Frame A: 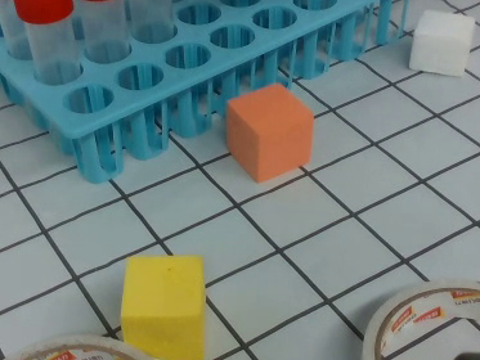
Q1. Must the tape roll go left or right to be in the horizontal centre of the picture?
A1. right

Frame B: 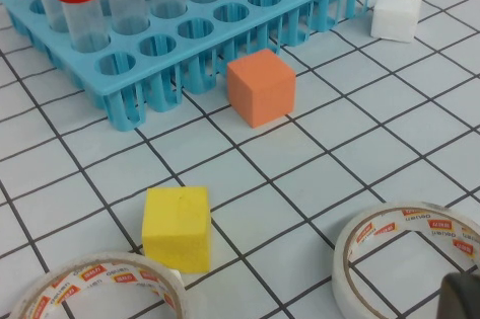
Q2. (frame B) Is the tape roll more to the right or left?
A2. right

